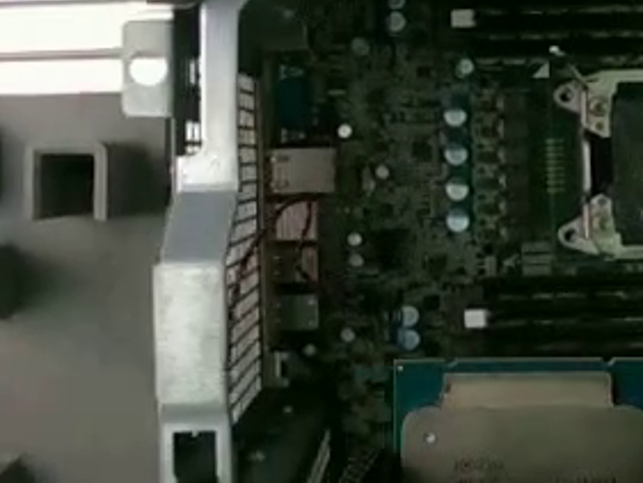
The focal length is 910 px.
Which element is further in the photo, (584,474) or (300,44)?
(300,44)

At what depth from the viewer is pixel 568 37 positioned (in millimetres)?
349

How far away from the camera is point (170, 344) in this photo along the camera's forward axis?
8.82 inches

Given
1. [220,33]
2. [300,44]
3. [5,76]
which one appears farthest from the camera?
[5,76]

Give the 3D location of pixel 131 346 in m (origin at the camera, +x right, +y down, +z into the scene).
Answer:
(-0.076, 0.042, 0.399)

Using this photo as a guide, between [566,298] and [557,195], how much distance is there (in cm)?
4.1

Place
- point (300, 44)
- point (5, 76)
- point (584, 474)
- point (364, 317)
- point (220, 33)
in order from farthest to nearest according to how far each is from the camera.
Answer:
point (5, 76) → point (364, 317) → point (300, 44) → point (220, 33) → point (584, 474)

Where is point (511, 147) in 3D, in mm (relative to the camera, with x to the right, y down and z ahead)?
(75, -37, 352)

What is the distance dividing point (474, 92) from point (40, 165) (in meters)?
0.168

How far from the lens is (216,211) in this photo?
0.230 m

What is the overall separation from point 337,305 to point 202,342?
150 mm

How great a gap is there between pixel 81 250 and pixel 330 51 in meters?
0.133

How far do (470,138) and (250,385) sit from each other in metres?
0.128

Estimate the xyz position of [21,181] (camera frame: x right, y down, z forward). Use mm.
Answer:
(-122, -26, 398)

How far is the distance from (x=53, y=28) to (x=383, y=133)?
14.8 cm

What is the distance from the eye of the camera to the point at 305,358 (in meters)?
0.371

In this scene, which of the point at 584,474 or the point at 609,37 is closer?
the point at 584,474

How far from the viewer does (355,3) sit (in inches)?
14.22

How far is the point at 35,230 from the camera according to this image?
0.399 m

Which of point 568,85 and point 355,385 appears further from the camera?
point 355,385

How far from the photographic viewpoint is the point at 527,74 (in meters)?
0.354

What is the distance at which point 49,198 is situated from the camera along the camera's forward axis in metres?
0.366

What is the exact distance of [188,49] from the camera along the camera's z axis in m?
0.234
